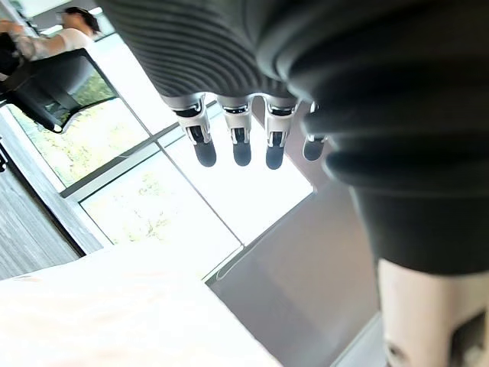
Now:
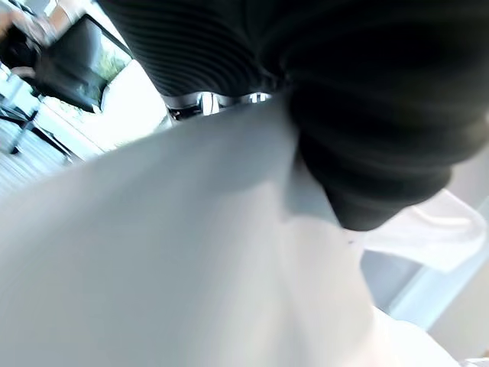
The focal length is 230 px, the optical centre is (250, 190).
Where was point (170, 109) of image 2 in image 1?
on the gripper
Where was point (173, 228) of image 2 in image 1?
out of view
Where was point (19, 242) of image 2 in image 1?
out of view
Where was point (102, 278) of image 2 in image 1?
out of view
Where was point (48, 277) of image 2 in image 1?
out of view
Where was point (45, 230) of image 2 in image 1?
out of view
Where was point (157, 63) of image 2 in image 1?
on the gripper
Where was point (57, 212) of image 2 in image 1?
out of view
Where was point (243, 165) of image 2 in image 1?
out of view
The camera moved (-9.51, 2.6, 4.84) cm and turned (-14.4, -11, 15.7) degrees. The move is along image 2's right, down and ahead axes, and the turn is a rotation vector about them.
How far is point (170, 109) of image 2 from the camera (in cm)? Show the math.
In image 1: it moves with the camera, so can't triangulate
Depth ≈ 10.3 cm
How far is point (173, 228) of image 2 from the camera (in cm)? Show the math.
In image 1: out of view, so can't triangulate
Depth ≈ 7.3 cm
